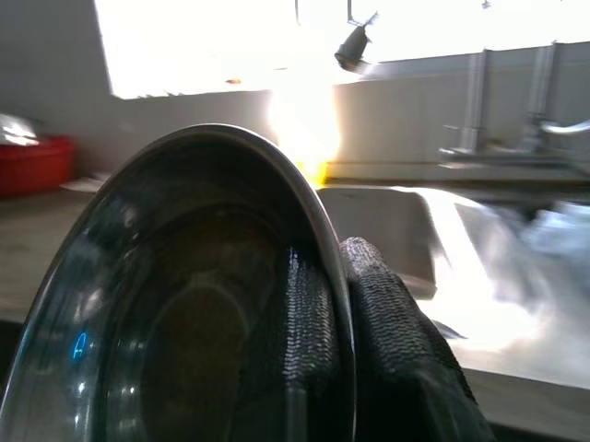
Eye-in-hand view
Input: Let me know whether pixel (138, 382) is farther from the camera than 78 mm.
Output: yes
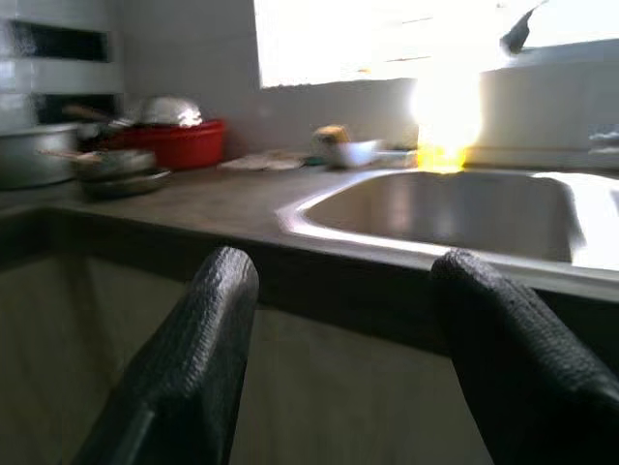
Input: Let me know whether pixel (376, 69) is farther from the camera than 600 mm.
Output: yes
